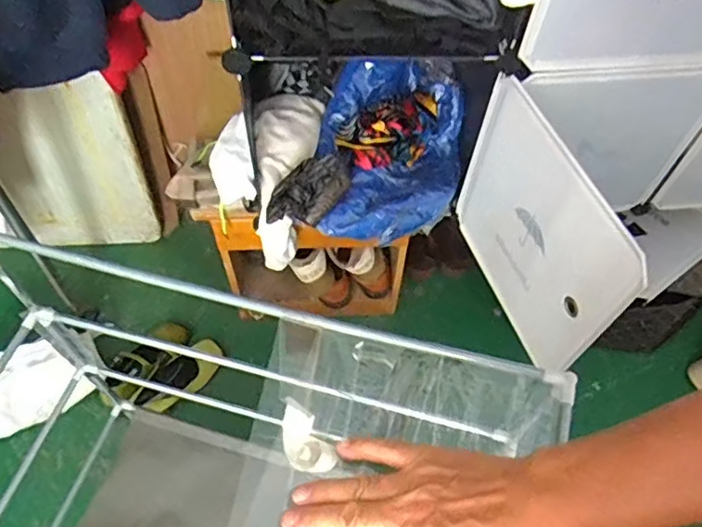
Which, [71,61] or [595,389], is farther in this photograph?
[595,389]

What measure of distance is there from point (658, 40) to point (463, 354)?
0.57m

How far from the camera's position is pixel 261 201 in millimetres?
1034

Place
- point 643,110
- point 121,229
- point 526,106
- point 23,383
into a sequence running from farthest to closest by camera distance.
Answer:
point 121,229 → point 23,383 → point 643,110 → point 526,106

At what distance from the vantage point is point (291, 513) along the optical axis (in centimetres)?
43.8

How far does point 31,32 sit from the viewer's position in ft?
3.42

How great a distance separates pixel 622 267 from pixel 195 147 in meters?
0.81

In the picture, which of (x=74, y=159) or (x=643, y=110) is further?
(x=74, y=159)

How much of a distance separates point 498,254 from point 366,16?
0.42m

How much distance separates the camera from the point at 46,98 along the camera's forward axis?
1.33 meters

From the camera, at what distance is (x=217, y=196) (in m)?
1.08

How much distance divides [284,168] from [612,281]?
0.57 meters

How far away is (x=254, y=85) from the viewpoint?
3.526 feet

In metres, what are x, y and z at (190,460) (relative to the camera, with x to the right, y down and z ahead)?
(-0.257, 0.317, 0.965)

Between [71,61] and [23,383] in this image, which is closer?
[71,61]

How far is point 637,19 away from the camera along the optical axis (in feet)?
2.45

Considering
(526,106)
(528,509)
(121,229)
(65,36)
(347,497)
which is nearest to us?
(528,509)

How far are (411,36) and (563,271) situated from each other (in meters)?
0.38

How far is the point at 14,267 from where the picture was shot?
4.379 feet

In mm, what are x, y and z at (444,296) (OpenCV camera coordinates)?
(259, 90, 1610)

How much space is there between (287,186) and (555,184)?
0.42m

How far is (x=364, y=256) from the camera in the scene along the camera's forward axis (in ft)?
4.47

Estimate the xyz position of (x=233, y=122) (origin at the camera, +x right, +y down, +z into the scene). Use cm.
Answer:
(-20.8, -24.9, 106.0)
